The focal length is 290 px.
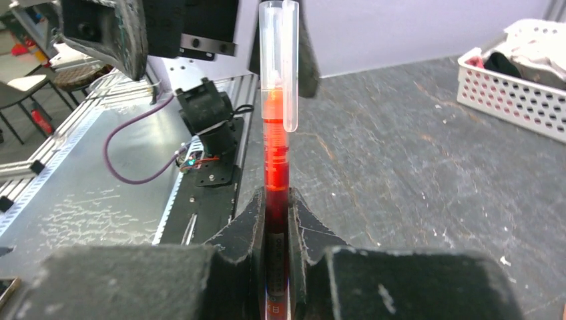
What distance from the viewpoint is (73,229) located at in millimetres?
519

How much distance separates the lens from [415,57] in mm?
758

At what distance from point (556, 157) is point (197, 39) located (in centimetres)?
52.1

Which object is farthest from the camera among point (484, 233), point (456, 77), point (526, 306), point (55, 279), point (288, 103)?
point (456, 77)

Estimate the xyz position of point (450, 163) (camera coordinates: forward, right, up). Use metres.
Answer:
(0.455, 0.268, -0.003)

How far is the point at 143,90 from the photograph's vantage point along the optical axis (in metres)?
0.883

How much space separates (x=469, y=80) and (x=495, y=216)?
0.258 meters

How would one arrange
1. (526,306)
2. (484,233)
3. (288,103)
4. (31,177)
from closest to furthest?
(288,103) < (526,306) < (484,233) < (31,177)

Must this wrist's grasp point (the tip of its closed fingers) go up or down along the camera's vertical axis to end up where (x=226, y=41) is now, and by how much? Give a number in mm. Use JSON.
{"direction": "up", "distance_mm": 104}

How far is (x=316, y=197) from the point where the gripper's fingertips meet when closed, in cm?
32.0

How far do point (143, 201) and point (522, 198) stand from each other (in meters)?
0.602

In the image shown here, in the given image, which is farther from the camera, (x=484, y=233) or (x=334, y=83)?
(x=334, y=83)

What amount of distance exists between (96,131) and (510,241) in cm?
89.2

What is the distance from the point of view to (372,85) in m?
0.654

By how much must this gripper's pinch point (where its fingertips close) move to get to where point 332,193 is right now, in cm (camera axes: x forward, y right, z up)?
(31.2, 8.2, -3.6)

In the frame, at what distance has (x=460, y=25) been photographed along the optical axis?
27.50 inches

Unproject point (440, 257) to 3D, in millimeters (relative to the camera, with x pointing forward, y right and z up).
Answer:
(34, 19, -11)

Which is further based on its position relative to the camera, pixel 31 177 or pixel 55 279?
pixel 31 177

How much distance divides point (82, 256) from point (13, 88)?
3023 millimetres

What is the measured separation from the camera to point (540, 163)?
0.421m

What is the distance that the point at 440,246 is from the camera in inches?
14.37

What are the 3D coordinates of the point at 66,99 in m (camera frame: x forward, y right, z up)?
(2.779, -2.092, 0.597)

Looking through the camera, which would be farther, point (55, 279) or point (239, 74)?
point (239, 74)

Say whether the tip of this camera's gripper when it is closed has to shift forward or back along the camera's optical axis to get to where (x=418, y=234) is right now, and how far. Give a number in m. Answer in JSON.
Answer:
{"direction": "forward", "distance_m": 0.233}

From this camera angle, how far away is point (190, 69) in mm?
468

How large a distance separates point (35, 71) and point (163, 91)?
163.22 inches

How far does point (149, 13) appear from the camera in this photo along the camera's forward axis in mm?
166
